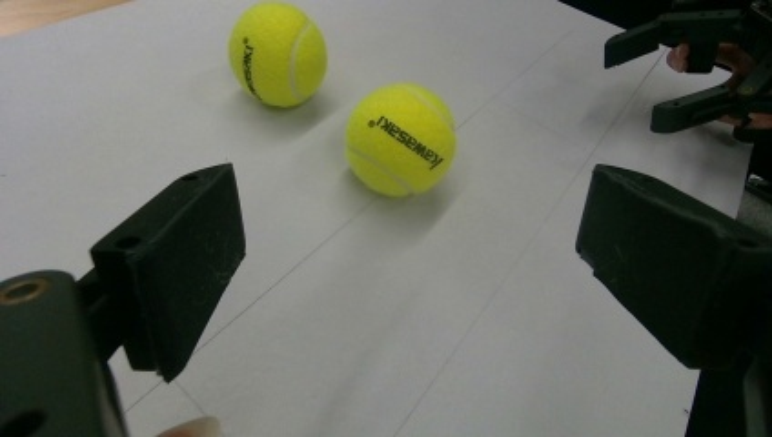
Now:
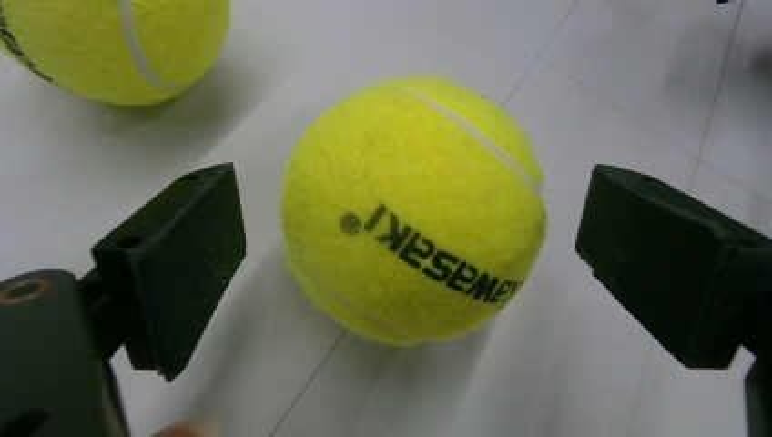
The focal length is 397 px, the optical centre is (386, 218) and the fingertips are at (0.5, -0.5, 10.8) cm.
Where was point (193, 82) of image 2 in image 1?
[308, 96]
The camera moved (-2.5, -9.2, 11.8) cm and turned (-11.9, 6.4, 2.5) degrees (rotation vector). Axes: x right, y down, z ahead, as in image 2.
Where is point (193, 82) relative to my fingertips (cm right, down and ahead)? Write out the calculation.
Match in image 1: (308, 96)
Lens distortion: small
Without the rotation = (308, 96) rotated by (11.9, -6.4, -2.5) degrees = (243, -3)
Parallax in y = -3 - 82 = -85 px
Pixels from centre = -3 - 218 = -221 px
Depth = (focal length * move down - pixels from centre * move ahead) / parallax = (397 * (-9.2) - (-221) * 11.8) / (-85) = (-3652.4 - (-2607.8)) / (-85) = -1044.6 / (-85) = 12.3 cm
Right of the camera = (x - centre x) * depth / focal length = (193 - 386) * 12.3 / 397 = -6.0 cm
Down from the camera = (y - centre y) * depth / focal length = (82 - 218) * 12.3 / 397 = -4.2 cm
From the fingertips = (right, down, depth) - fingertips = (-6.0, -4.2, 12.3) - (0.5, -0.5, 10.8) = (-6.5, -3.7, 1.5) cm
Between the fingers? no
